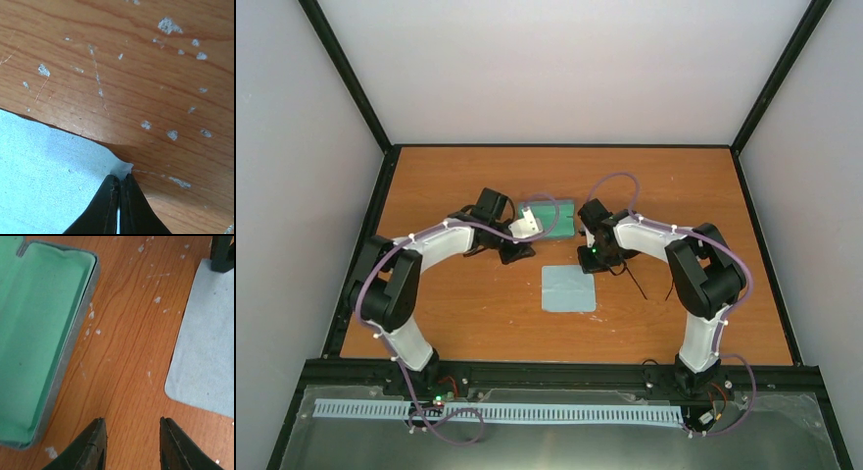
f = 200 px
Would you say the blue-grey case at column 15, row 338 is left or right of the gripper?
Left

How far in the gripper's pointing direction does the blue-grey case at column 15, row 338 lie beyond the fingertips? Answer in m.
About 0.084 m

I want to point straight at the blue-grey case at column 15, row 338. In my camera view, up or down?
Up

